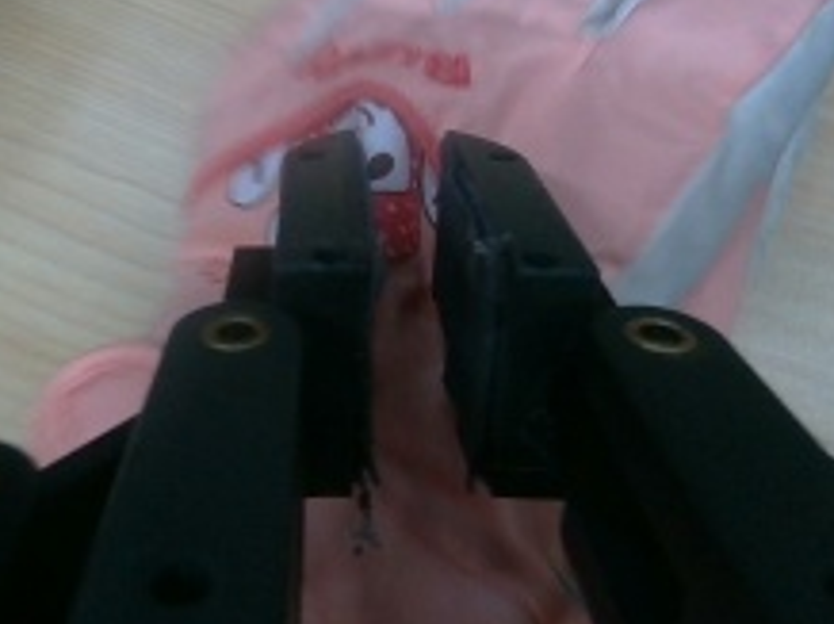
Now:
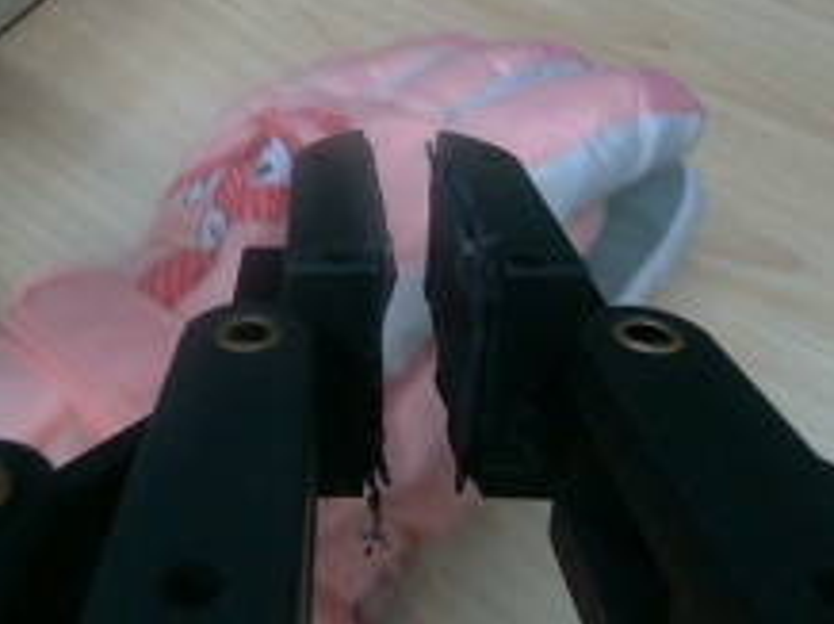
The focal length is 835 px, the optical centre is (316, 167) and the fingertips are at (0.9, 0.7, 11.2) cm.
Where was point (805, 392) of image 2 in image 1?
out of view
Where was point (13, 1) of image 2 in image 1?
out of view
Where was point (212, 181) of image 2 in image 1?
[269, 168]
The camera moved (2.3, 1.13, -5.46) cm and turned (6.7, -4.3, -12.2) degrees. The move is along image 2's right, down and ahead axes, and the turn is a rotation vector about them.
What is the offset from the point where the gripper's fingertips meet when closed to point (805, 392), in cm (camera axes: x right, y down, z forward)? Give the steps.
In image 1: out of view, so can't triangulate
Depth by eye ≈ 22.8 cm
Right of the camera ≈ 13.5 cm
Down from the camera ≈ 6.2 cm
Offset = (right, down, depth) - fingertips = (13.5, 6.2, 22.8) - (0.9, 0.7, 11.2) = (12.6, 5.5, 11.6) cm
Between the fingers? no
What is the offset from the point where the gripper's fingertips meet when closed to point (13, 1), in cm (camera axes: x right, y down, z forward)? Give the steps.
In image 1: out of view, so can't triangulate
Depth by eye ≈ 31.1 cm
Right of the camera = (x - centre x) × depth / focal length = (13 - 316) × 31.1 / 835 = -11.3 cm
Down from the camera = (y - centre y) × depth / focal length = (1 - 167) × 31.1 / 835 = -6.2 cm
Offset = (right, down, depth) - fingertips = (-11.3, -6.2, 31.1) - (0.9, 0.7, 11.2) = (-12.2, -6.9, 19.9) cm
Between the fingers? no
